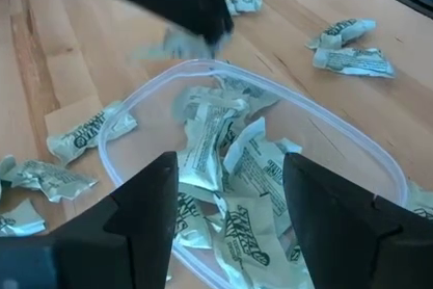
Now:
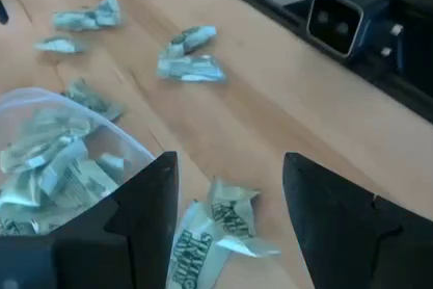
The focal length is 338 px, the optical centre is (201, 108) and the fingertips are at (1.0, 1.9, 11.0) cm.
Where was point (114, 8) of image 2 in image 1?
out of view
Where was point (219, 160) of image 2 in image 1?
[404, 160]
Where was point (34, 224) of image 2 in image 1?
[221, 202]
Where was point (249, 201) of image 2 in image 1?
out of view
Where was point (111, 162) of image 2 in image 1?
[289, 147]
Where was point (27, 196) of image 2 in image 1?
[208, 173]
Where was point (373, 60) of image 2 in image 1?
out of view
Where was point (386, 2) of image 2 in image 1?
out of view
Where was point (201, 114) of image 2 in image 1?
[371, 110]
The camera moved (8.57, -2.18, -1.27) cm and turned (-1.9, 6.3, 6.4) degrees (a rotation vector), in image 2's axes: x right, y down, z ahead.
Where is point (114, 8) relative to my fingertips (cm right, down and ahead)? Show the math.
Match in image 1: out of view, so can't triangulate
Estimated depth ≈ 31.7 cm
Right of the camera = (x − centre x) × depth ÷ focal length = (114 − 201) × 31.7 ÷ 338 = -8.2 cm
Down from the camera = (y − centre y) × depth ÷ focal length = (8 − 108) × 31.7 ÷ 338 = -9.4 cm
From the fingertips = (right, down, depth) − fingertips = (-8.2, -9.4, 31.7) − (1.0, 1.9, 11.0) = (-9.2, -11.3, 20.7) cm
Is that point where the fingertips would close? no
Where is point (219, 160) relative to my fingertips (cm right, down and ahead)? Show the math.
Match in image 1: (404, 160)
Lens distortion: small
Corrected for the turn = (404, 160) rotated by (1.9, -6.3, -6.4) degrees = (359, 126)
Parallax in x = 359 − 219 = 140 px
Pixels from centre = 359 − 201 = 158 px
Depth = (focal length × move right − pixels from centre × move ahead) ÷ parallax = (338 × 8.57 − 158 × (-1.27)) ÷ 140 = (2896.66 − (-200.66)) ÷ 140 = 3097.32 ÷ 140 = 22.1 cm
Right of the camera = (x − centre x) × depth ÷ focal length = (219 − 201) × 22.1 ÷ 338 = 1.2 cm
Down from the camera = (y − centre y) × depth ÷ focal length = (160 − 108) × 22.1 ÷ 338 = 3.4 cm
From the fingertips = (right, down, depth) − fingertips = (1.2, 3.4, 22.1) − (1.0, 1.9, 11.0) = (0.2, 1.5, 11.1) cm
Is that point where the fingertips would close? no
